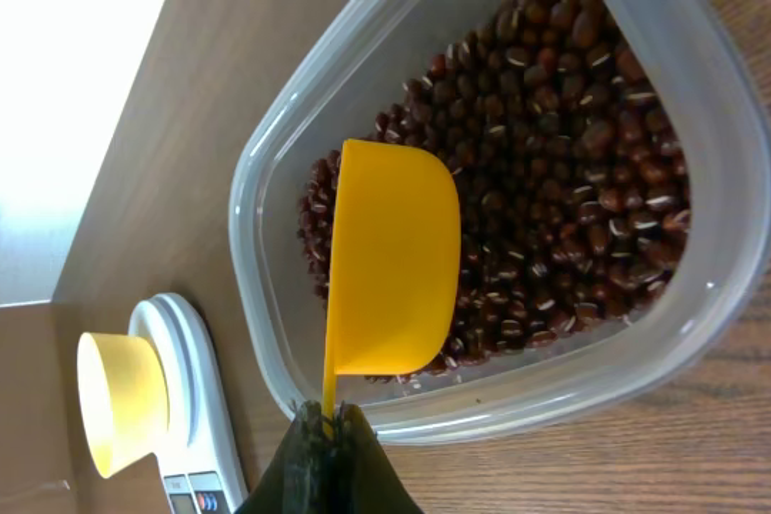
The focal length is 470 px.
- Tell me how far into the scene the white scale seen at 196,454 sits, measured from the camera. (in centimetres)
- The depth is 37.8 centimetres.
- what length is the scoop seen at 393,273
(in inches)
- 2.1 inches.
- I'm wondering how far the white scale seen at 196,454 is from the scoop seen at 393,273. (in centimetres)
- 34.3 centimetres
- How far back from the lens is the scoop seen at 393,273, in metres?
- 0.101 metres, roughly.
